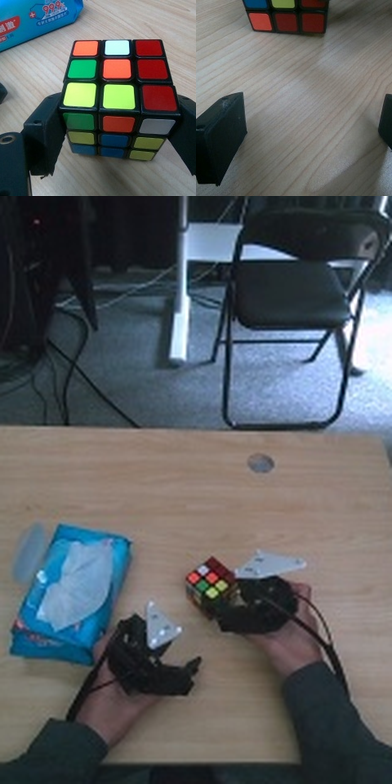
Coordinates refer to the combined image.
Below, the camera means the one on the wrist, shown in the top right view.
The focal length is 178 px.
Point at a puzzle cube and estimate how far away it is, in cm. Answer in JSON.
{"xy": [286, 15], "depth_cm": 11.9}
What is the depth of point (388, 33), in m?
0.137
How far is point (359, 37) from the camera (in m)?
0.134
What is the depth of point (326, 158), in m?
0.094
